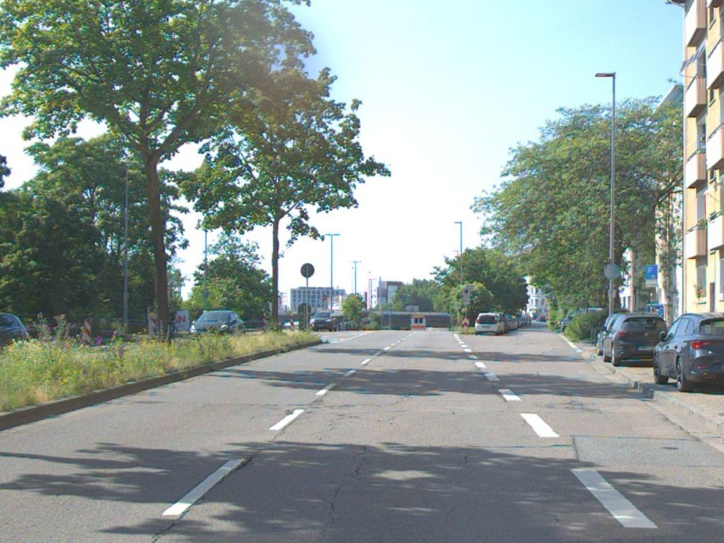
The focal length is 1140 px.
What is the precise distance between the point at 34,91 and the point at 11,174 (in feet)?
76.4

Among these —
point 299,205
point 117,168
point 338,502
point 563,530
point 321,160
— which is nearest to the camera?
point 563,530

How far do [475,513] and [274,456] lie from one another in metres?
3.80

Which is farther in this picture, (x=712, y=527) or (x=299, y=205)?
(x=299, y=205)

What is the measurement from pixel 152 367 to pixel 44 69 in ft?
26.5

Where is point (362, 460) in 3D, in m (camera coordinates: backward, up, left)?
(-11.53, -1.82, 0.00)

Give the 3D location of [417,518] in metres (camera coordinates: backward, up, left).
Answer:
(-8.37, -1.75, -0.41)

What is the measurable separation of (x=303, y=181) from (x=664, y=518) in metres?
34.3

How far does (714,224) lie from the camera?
126ft

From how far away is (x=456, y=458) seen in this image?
11.7 meters

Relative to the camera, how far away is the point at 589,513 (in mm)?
8585

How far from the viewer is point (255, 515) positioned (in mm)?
8528

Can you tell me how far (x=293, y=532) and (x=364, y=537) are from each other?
0.58 meters

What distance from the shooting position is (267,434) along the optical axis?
13.9m

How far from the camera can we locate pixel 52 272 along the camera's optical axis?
60932 mm

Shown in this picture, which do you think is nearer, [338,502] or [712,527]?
[712,527]

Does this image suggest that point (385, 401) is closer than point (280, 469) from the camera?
No

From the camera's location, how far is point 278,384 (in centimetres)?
2289

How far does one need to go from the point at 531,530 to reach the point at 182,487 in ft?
11.3

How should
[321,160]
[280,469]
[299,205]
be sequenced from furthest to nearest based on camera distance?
[299,205] → [321,160] → [280,469]

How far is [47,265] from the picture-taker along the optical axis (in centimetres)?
6263

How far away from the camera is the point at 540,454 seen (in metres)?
12.2

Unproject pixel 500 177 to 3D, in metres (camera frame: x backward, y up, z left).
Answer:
(-77.01, 6.12, -9.42)
